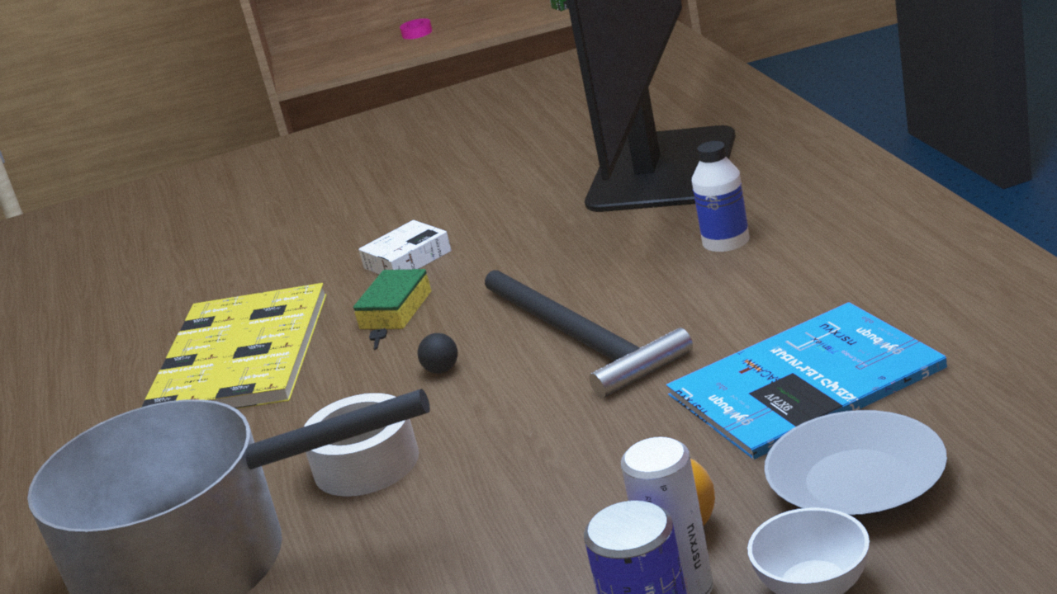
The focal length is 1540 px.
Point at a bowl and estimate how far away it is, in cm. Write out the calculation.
Location: (809, 552)
Opposite edges: (748, 551), (868, 551)
Span in the image = 868 - 748 = 120 px
Real span ≈ 9.2 cm
Distance from the camera = focal length * real span / span in the image = 1540 * 9.2 / 120 = 118.1 cm
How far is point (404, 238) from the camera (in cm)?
188.7
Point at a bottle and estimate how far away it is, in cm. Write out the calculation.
Location: (719, 200)
Opposite edges: (710, 142), (728, 250)
Span in the image = sqrt((728 - 710)^2 + (250 - 142)^2) = 109 px
Real span ≈ 12.5 cm
Distance from the camera = focal length * real span / span in the image = 1540 * 12.5 / 109 = 176.6 cm
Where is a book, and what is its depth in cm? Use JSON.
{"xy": [804, 377], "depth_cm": 145.8}
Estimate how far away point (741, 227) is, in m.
1.738
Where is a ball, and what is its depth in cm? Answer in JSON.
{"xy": [437, 353], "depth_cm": 160.4}
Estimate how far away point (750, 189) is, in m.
1.875
